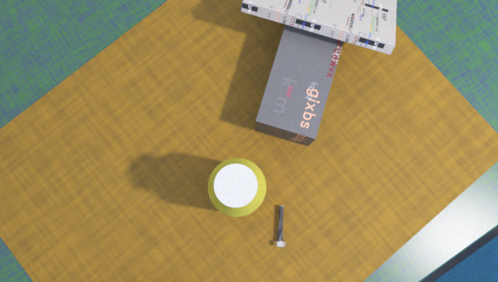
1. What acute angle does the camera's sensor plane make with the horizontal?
8°
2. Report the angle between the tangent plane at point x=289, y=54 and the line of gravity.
90°
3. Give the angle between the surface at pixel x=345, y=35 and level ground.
57°
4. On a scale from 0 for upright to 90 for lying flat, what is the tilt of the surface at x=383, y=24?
57°
